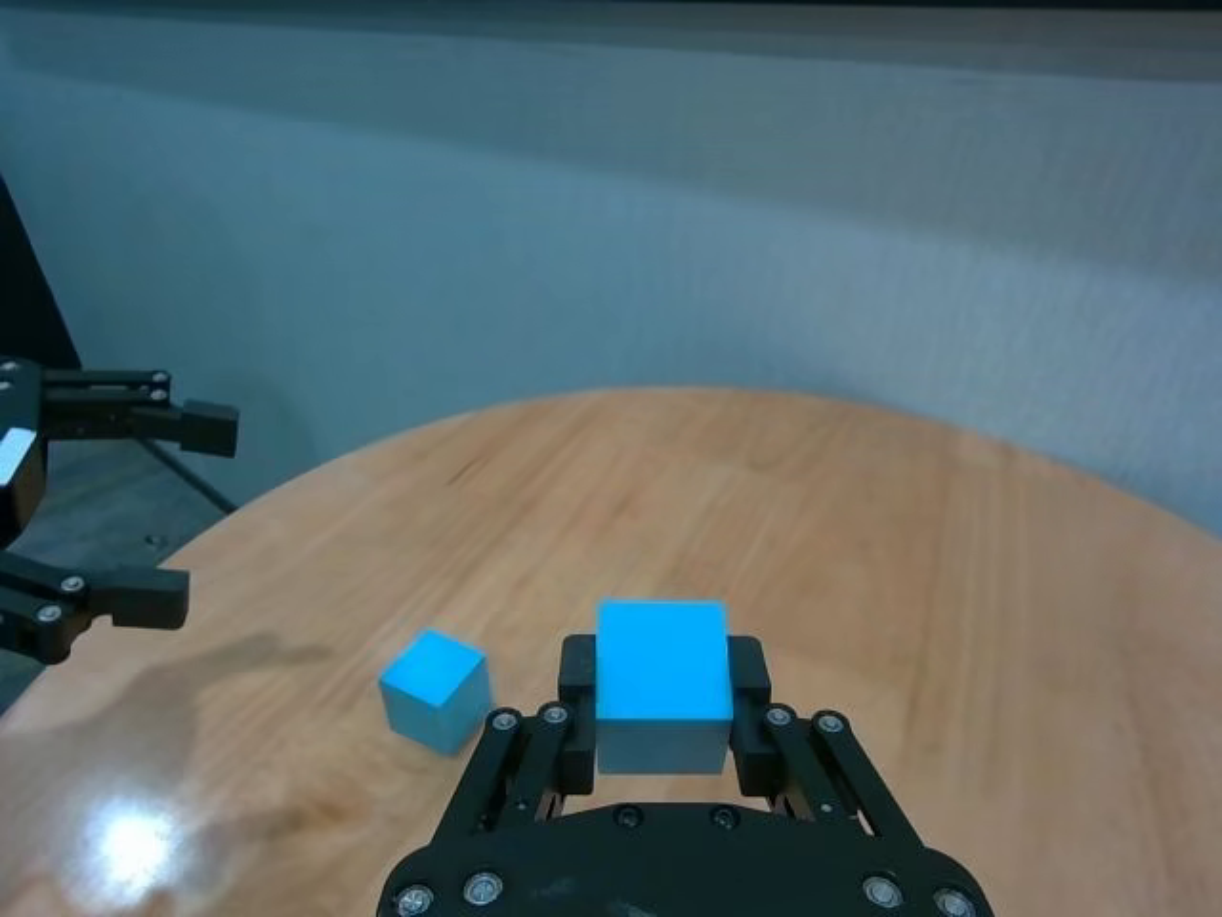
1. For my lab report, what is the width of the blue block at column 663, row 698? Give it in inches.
Something like 1.1 in.
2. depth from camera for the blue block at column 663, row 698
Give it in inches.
Somewhere near 5.8 in.
